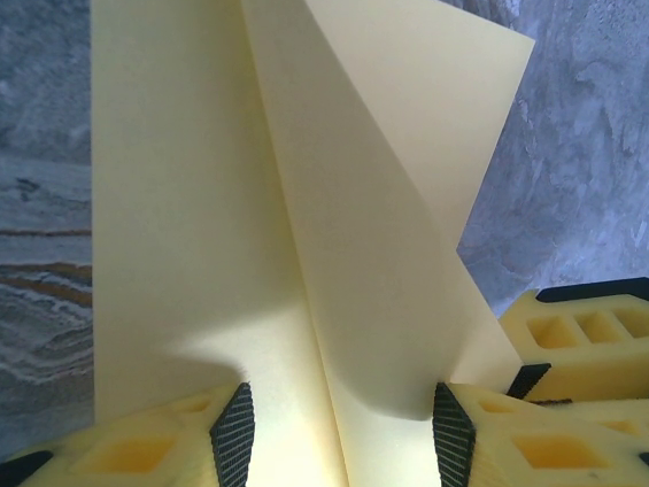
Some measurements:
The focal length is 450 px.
How far would I have to move to get from the spot at 442,438 to the spot at 609,145 in a straight line? Answer in cm. 18 centimetres
Please estimate how far the spot at 247,214 lies from the spot at 571,47. Answer in cm. 12 centimetres
How far is the spot at 597,6 located from the spot at 91,334? Answer in cm. 17 centimetres
How far from the camera would you say the spot at 247,214 is? Answer in cm. 8 centimetres
How far into the scene is the spot at 597,6, counting from the camera? Answer in cm. 14 centimetres
Estimate the distance from the camera to the spot at 609,145. Answer in cm. 20 centimetres
Compare the spot at 442,438 with the spot at 571,47: which one is closer to the camera? the spot at 442,438
Report the depth value at the spot at 91,334. Answer in cm. 7 centimetres
